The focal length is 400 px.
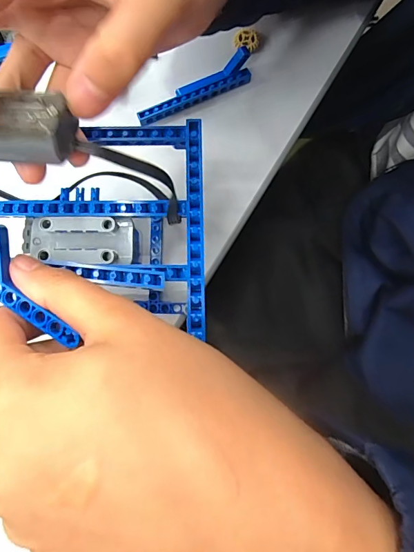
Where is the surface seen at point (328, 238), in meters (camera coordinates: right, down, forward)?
(0.107, -0.042, 0.386)

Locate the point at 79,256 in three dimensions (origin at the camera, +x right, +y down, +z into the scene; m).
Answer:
(-0.066, -0.012, 0.196)

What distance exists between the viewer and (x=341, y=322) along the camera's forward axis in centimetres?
39.8

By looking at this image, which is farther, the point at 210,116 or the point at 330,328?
the point at 330,328

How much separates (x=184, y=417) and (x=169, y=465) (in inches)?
0.49

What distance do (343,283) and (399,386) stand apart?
0.095 m

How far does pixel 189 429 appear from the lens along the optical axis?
5.00 inches

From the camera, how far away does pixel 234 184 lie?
0.304m

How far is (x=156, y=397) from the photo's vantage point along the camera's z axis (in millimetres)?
128

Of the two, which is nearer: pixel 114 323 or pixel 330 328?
pixel 114 323

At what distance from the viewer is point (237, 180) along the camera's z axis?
0.999ft

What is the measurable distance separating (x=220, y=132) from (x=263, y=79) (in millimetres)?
59

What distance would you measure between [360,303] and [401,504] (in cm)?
25.6

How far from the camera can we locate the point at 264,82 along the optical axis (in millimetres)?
307

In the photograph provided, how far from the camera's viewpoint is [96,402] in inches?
4.90

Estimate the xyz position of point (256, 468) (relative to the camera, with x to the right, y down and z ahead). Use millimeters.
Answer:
(11, 50, 129)

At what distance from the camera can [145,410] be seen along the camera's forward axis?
12.6 centimetres

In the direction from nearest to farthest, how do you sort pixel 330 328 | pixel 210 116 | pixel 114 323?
pixel 114 323
pixel 210 116
pixel 330 328

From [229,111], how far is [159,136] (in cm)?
13.1

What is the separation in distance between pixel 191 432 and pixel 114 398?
0.024 m

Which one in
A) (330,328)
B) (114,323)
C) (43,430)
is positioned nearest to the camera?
(43,430)

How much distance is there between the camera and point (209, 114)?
0.301 m
